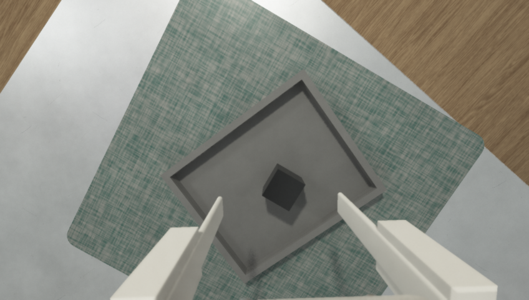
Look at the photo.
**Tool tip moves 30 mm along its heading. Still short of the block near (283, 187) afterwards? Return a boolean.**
true

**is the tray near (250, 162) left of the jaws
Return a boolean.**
true

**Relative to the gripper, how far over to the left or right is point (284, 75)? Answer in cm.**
right by 1.1 cm

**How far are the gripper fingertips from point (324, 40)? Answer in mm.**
191 mm

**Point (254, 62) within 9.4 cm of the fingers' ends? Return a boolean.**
false

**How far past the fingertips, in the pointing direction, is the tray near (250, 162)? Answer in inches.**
4.0 in

